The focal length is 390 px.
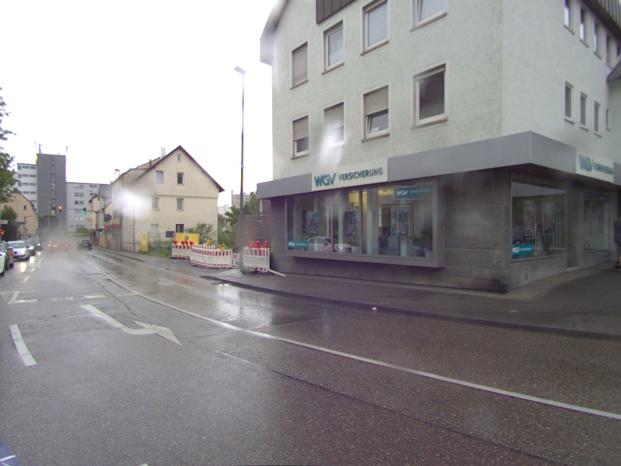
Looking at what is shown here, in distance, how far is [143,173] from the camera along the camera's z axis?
1709 inches

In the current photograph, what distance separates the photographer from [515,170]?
9.77 meters

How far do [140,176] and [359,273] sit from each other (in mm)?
34645

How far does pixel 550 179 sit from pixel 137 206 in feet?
127

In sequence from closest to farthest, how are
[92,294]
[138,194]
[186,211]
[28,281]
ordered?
[92,294] < [28,281] < [138,194] < [186,211]

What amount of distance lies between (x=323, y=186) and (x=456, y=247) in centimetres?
483

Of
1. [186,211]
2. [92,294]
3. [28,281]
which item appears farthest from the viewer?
[186,211]

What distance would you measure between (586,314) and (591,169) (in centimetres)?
523

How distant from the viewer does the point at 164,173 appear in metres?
42.1

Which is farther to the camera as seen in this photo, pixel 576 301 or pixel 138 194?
pixel 138 194

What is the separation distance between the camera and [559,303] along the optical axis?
27.4 feet

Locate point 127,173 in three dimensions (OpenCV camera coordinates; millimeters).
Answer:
(-21457, -6768, 44049)

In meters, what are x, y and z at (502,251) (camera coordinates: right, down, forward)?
(4.53, 0.44, 9.56)

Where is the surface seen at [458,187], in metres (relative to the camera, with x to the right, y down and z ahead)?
(3.83, -1.14, 10.38)

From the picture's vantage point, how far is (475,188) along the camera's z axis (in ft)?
32.8

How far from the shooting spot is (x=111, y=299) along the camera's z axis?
999 cm

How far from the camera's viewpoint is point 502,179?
9.54 meters

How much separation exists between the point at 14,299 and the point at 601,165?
54.1ft

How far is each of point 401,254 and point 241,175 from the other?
10.7 m

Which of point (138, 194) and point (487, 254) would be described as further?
point (138, 194)

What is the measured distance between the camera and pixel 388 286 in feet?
37.6

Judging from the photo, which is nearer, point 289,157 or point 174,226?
point 289,157

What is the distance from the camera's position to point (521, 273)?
1001cm
